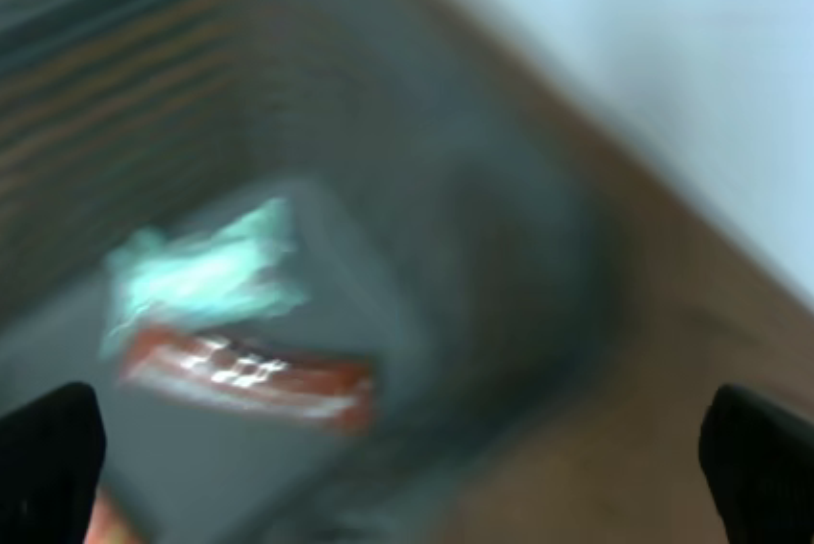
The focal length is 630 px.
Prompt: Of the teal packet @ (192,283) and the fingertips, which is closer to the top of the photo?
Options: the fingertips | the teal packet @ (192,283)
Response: the teal packet @ (192,283)

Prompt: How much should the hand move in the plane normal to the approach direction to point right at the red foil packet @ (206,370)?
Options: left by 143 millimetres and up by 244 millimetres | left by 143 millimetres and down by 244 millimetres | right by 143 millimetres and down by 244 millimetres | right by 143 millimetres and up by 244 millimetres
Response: left by 143 millimetres and down by 244 millimetres

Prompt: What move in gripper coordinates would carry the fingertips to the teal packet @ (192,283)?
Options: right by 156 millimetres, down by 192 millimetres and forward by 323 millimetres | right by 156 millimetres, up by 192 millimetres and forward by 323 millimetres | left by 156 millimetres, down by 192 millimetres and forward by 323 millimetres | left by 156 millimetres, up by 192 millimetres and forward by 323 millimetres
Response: left by 156 millimetres, down by 192 millimetres and forward by 323 millimetres

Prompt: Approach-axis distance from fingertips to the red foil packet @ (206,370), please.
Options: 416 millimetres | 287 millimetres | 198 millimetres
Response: 287 millimetres

